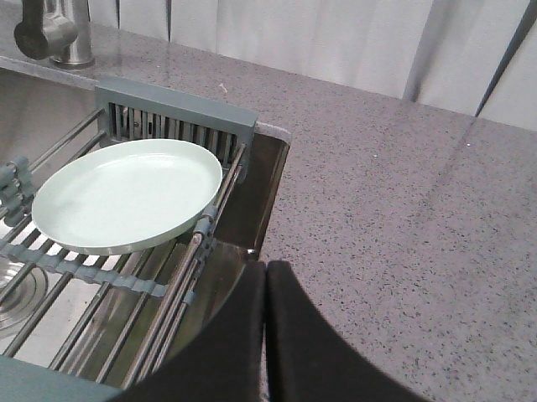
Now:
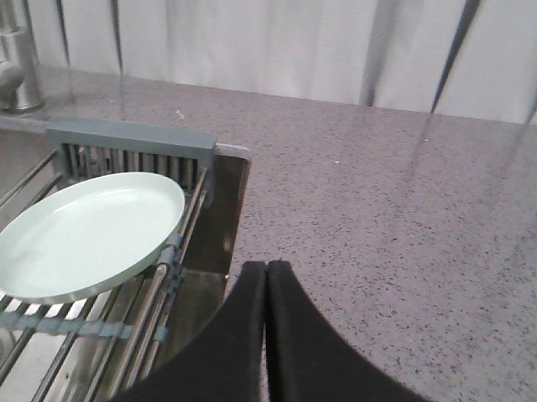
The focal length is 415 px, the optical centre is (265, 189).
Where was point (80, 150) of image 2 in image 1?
[124, 111]
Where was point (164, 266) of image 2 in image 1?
[199, 235]
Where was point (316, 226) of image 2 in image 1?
[349, 218]
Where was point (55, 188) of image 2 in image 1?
[98, 144]
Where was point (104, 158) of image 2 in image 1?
[147, 122]
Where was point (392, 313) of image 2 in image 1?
[415, 314]
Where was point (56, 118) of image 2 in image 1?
[105, 77]
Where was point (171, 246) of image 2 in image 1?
[207, 217]
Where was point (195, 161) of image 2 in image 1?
[233, 136]
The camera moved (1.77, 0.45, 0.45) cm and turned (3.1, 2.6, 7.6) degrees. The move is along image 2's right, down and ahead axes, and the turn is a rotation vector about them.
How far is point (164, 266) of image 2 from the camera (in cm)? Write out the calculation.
Same point in image 1: (199, 235)
Lens distortion: small
Corrected for the turn = (199, 235) rotated by (-3.1, -2.6, -7.6) degrees = (187, 268)
Disparity in x = 187 − 164 = 23 px
Pixels from centre = 187 − 265 = -78 px
Depth = (focal length × move right − pixels from centre × move ahead) / disparity = (415 × 1.77 − (-78) × 0.45) / 23 = (734.55 − (-35.1)) / 23 = 769.65 / 23 = 33.5 cm
